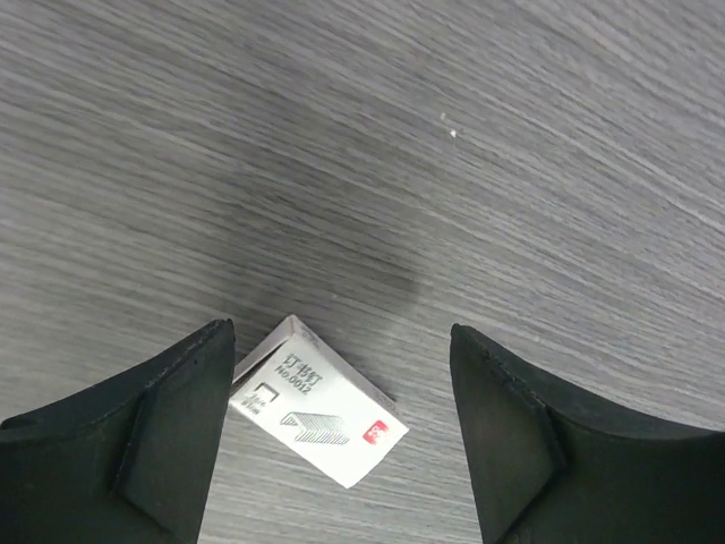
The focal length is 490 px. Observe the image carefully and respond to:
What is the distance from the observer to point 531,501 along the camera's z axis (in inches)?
3.28

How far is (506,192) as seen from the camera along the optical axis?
0.164 meters

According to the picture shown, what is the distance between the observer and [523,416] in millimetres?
87

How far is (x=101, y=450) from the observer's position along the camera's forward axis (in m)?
0.068

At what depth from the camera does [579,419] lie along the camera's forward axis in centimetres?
7.5

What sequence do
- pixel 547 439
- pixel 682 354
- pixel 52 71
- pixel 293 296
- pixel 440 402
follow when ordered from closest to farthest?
pixel 547 439, pixel 52 71, pixel 293 296, pixel 440 402, pixel 682 354

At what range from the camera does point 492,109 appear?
0.155 meters

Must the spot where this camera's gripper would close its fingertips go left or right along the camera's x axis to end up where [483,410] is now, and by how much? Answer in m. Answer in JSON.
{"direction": "right", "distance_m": 0.034}

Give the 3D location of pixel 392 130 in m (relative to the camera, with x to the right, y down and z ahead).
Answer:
(0.009, -0.043, 0.150)

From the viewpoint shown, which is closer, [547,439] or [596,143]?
[547,439]

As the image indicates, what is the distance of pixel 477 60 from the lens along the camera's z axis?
15.0 cm

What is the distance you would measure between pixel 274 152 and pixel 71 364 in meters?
0.090

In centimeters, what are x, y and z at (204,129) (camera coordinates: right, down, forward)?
(-4.5, -4.0, 13.7)

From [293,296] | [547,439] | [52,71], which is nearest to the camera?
[547,439]

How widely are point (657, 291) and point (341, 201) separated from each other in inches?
5.11

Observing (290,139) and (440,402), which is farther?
(440,402)

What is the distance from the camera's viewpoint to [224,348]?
5.32 inches

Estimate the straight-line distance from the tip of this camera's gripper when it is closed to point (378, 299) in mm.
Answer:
22

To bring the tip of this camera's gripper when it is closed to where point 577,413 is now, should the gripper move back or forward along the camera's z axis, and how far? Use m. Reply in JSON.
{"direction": "back", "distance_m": 0.070}

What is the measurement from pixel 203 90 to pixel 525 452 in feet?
0.392

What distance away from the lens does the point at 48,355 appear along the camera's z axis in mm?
144

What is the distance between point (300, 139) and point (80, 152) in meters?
0.061

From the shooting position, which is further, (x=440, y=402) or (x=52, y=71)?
(x=440, y=402)

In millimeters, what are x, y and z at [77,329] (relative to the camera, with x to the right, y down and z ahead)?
(-86, 17, 144)

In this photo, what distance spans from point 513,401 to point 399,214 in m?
0.080

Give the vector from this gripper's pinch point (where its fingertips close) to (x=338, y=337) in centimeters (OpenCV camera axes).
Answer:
(-0.2, 0.3, 1.6)

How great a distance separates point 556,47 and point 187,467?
15.8cm
